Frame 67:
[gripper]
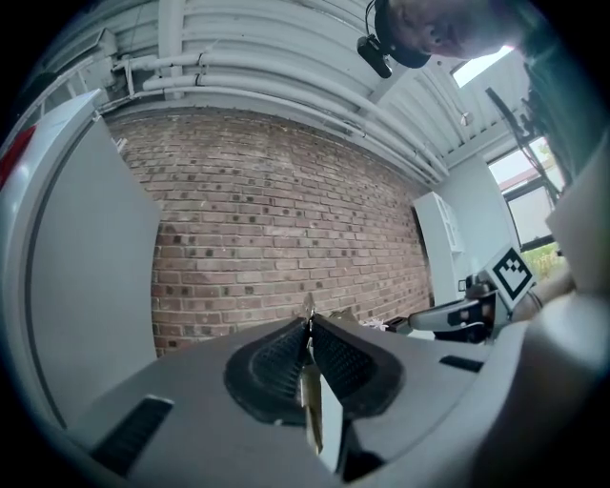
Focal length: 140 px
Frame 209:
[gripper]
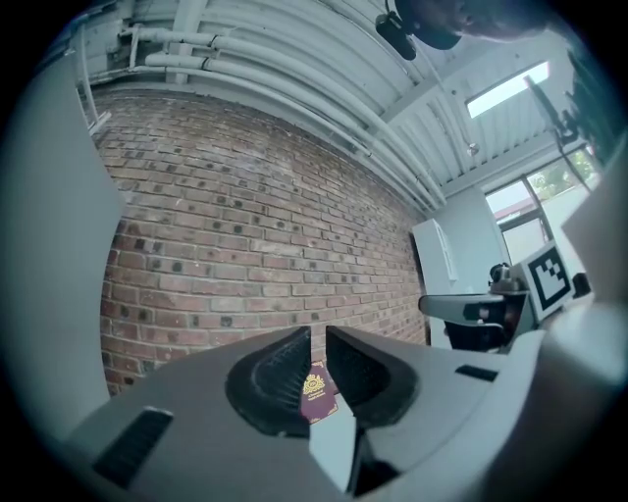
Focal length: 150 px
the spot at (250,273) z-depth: 54 centimetres
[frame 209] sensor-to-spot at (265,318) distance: 51 centimetres
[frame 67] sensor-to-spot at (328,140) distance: 117 centimetres
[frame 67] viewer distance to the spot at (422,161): 147 centimetres
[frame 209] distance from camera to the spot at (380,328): 84 centimetres
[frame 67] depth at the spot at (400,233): 122 centimetres
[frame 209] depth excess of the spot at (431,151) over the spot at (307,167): 60 centimetres
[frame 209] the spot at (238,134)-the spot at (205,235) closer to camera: the spot at (205,235)
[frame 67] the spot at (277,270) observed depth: 70 centimetres
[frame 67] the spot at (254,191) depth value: 76 centimetres
